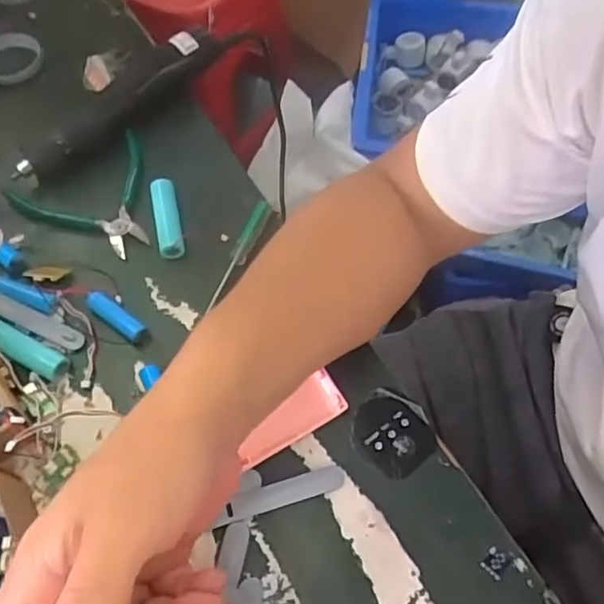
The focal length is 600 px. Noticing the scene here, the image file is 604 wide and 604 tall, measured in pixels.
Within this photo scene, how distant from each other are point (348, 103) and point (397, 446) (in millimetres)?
776

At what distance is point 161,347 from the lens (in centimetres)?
43.1

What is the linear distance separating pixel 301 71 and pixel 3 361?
1315mm

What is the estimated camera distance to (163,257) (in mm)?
457

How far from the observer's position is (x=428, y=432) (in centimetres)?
39.4

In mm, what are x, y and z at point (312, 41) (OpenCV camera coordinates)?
(26, -652, 1495)

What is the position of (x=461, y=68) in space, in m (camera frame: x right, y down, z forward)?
(0.314, -0.459, 1.169)

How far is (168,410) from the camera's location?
0.886ft

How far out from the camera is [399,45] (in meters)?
1.207

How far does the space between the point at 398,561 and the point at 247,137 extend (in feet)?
4.157

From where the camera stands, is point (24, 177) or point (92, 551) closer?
point (92, 551)

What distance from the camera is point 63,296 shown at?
1.433 ft

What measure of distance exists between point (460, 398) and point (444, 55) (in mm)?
863

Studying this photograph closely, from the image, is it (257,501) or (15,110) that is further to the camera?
(15,110)

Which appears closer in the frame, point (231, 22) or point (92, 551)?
point (92, 551)

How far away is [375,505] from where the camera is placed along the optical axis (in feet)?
1.225

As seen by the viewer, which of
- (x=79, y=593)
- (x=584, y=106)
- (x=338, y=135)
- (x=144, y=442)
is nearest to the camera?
(x=79, y=593)

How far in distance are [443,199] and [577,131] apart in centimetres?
9.0

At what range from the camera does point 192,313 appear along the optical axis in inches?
17.34

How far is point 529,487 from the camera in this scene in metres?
0.504

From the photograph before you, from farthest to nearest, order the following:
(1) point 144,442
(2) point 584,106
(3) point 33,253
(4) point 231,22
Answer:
(4) point 231,22 > (3) point 33,253 > (2) point 584,106 > (1) point 144,442

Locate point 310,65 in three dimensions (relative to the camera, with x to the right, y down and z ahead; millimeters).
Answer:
(21, -605, 1529)

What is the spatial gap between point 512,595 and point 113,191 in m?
0.437
